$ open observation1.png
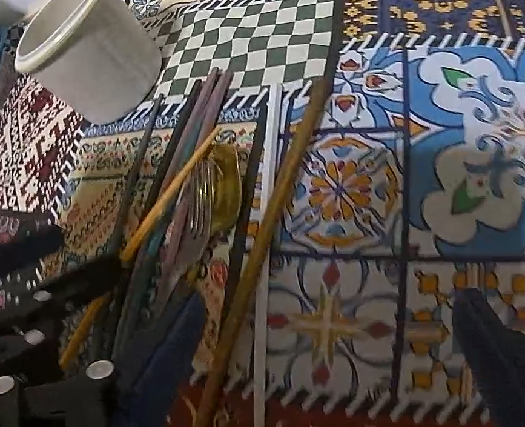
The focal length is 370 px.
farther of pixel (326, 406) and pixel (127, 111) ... pixel (127, 111)
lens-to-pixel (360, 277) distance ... 0.166 m
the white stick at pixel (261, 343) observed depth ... 0.173 m
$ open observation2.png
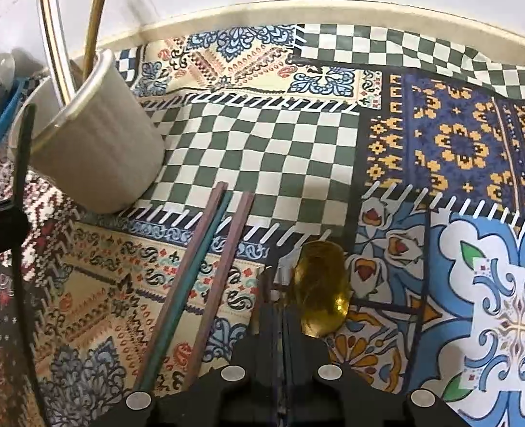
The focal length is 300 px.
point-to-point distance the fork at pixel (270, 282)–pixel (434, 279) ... 0.089 m
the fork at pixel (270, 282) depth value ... 0.157 m
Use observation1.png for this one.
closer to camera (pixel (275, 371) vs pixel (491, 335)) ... pixel (491, 335)
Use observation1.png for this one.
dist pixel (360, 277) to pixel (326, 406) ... 0.063 m
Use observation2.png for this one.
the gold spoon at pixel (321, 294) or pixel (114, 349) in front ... the gold spoon at pixel (321, 294)
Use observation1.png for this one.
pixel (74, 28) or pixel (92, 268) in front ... pixel (92, 268)
